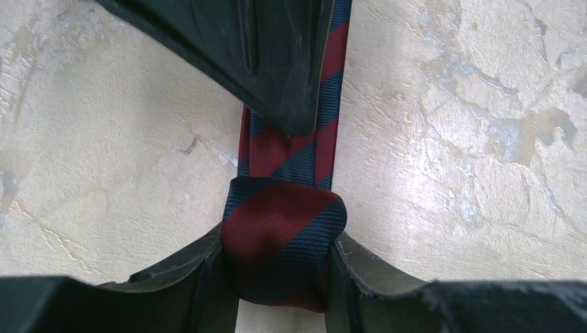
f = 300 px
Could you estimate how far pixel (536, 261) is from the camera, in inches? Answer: Approximately 5.9 inches.
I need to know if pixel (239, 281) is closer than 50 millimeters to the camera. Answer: Nope.
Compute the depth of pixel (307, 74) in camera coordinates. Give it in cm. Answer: I'd say 10.8 centimeters.
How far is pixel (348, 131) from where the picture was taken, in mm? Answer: It's roughly 162 millimeters from the lens.
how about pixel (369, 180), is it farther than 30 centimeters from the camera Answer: Nope.
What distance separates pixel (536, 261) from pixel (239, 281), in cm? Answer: It's about 14.9 centimeters.
